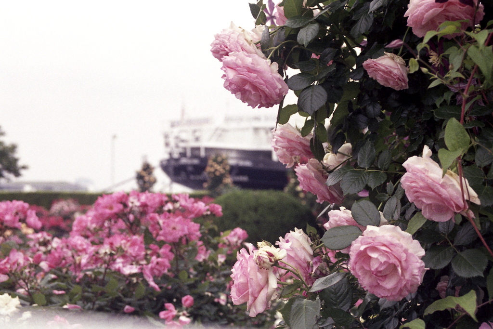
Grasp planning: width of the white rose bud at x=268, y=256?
roughly 0.042 m
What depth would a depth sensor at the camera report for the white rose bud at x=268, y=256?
roughly 0.780 m
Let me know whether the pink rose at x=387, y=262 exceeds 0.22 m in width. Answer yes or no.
no
